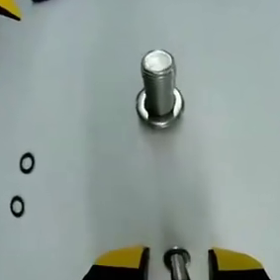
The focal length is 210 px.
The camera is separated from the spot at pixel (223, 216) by 14.0 centimeters.
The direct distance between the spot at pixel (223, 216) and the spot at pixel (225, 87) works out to 11.0 centimeters.
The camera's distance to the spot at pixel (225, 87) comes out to 17.2 centimeters.
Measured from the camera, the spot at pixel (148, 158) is 16.0 centimeters away.
